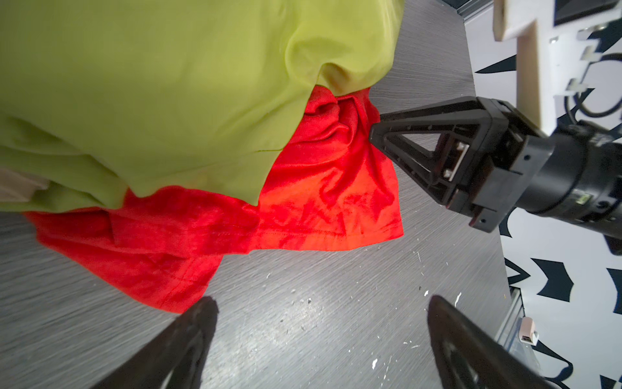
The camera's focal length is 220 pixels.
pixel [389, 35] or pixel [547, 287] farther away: Pixel [547, 287]
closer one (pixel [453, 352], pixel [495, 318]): Pixel [453, 352]
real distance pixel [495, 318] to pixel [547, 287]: 21.3 centimeters
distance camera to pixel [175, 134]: 9.4 centimeters
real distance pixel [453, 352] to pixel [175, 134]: 13.6 centimeters
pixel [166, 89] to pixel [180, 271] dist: 11.9 centimeters
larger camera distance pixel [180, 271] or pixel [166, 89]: Pixel [180, 271]
